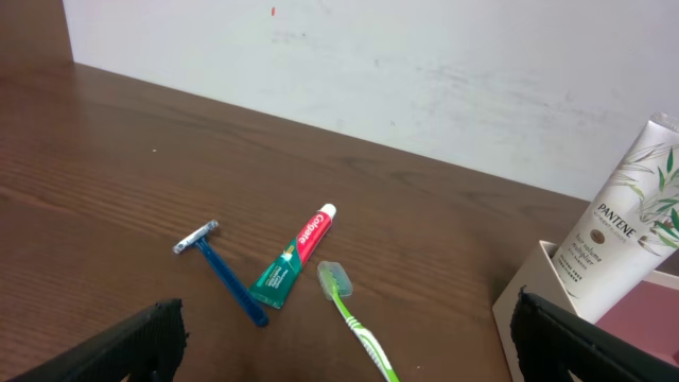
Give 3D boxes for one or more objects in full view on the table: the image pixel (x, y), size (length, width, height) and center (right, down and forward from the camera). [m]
1. red green toothpaste tube: [273, 288], [0.129, 0.028, 0.023], [-0.036, 0.058, 0.333] m

